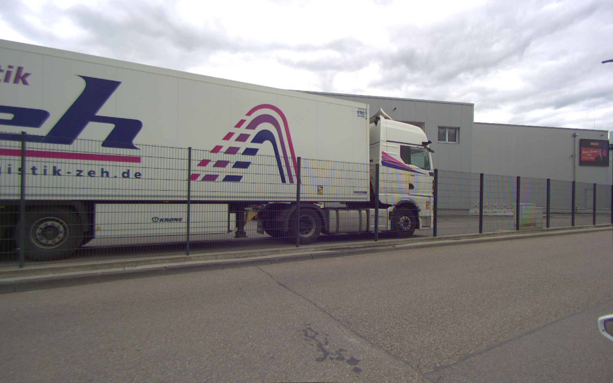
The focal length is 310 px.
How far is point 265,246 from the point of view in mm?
7391

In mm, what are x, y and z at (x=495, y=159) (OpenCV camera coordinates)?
(20992, -3728, 35305)

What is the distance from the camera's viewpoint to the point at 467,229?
1282 cm

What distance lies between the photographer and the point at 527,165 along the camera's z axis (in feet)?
117

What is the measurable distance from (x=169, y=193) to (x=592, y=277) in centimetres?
875

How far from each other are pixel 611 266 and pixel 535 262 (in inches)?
60.2

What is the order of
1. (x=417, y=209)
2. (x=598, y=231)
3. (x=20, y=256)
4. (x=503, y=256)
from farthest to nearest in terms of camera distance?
(x=598, y=231)
(x=417, y=209)
(x=503, y=256)
(x=20, y=256)

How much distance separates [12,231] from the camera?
23.8ft

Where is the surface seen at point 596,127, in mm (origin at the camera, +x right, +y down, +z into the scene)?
(34332, -7608, 37502)

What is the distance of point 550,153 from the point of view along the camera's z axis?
36469 millimetres

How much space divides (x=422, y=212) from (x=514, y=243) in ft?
9.51

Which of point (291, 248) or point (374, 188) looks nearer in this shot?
point (291, 248)

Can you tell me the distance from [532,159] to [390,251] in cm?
3703

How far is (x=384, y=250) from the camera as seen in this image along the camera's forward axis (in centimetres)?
814

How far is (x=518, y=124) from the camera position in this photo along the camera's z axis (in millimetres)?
35850

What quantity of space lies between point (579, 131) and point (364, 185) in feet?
137

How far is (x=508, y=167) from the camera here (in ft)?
117

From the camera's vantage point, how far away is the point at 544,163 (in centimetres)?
3633

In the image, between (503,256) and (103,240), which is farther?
(103,240)

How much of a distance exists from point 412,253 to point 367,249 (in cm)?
111

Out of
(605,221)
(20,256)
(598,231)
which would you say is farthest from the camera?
(605,221)

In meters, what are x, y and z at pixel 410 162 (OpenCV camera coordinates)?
(3.37, -1.00, 10.42)

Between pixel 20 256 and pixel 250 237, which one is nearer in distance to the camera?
pixel 20 256
